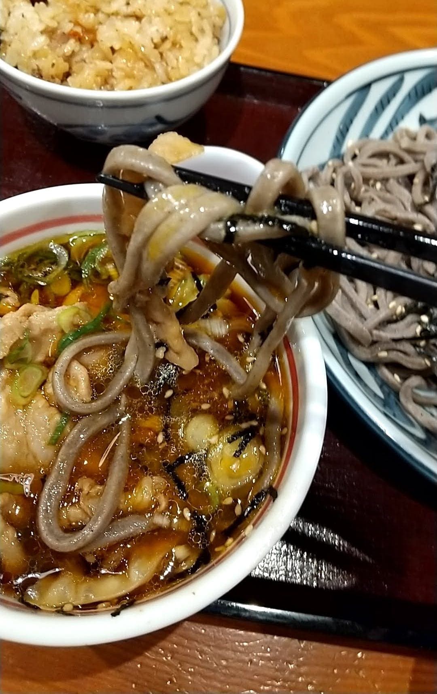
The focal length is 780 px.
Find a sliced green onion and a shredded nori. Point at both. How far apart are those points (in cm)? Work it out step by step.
Sliced green onion: at (84, 329), depth ≈ 31.6 cm
Shredded nori: at (251, 508), depth ≈ 28.9 cm
Gap in the image plane ≈ 9.4 cm
Depth gap = 31.6 − 28.9 = 2.7 cm
Straight-line distance = √(gap in the image plane² + depth gap²) = √(9.4² + 2.7²) = 9.8 cm
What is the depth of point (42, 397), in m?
0.305
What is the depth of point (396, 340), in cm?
38.4
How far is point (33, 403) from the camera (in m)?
0.303
